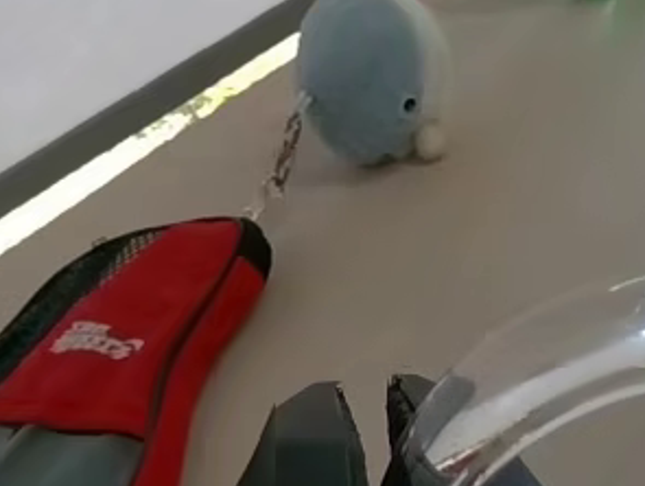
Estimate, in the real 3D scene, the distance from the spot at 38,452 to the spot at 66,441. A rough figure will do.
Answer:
0.01m.
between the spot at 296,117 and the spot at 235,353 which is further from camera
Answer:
The spot at 296,117.
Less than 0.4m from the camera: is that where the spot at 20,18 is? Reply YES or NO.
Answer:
NO.
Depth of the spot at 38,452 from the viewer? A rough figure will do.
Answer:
0.27m.
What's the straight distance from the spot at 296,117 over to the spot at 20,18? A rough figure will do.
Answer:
0.35m.
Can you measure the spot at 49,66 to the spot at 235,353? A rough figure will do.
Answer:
0.43m.
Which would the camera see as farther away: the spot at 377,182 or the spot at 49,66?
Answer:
The spot at 49,66.
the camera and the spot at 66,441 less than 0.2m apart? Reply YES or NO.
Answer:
NO.
